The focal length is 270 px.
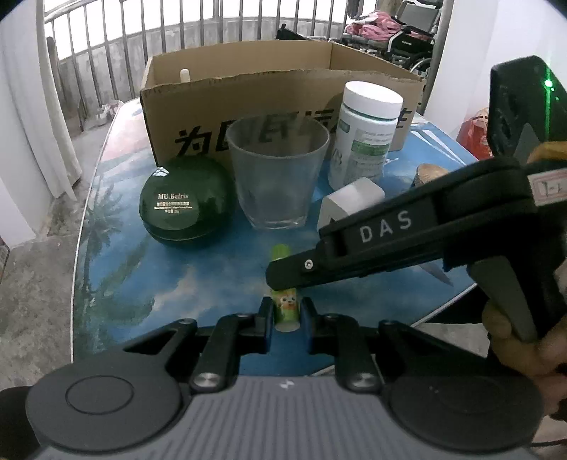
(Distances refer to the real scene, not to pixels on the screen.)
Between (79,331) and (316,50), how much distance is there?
1.665 feet

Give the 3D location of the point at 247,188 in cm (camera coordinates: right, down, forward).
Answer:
(-2.8, -4.3, 19.7)

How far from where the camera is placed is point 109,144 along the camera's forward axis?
0.332 m

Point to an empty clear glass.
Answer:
(278,173)

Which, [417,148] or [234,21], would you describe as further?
[234,21]

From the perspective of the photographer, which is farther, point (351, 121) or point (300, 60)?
point (300, 60)

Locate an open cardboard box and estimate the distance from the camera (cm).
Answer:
(248, 96), 19.7 cm

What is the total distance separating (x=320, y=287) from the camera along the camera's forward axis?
196mm

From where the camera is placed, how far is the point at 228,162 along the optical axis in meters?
0.240

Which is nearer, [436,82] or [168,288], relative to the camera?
[168,288]

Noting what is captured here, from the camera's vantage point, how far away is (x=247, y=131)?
0.673 ft

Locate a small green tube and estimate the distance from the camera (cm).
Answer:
(284,304), 15.0 cm

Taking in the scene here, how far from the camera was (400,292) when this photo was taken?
0.197 meters

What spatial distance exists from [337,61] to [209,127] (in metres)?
0.313

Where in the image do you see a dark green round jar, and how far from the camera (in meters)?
(186, 202), 0.177 meters

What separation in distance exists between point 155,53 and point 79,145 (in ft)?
3.137

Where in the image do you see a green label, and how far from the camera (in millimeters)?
(370, 148), 209 millimeters

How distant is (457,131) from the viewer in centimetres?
112.4

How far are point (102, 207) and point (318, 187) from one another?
0.235 m

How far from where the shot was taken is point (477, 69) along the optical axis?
0.832m

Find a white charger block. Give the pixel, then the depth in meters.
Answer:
(349, 203), 0.190 meters

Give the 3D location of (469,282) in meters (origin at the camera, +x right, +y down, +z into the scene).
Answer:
(0.172, 0.034, 0.203)

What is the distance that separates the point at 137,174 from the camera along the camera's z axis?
277mm
